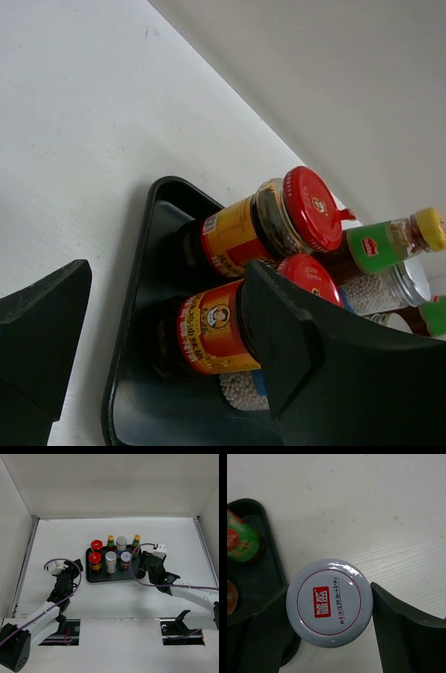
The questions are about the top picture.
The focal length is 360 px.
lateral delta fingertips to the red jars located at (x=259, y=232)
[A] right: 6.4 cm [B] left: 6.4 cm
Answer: A
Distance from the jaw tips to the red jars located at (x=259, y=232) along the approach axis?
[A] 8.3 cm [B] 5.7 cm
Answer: A
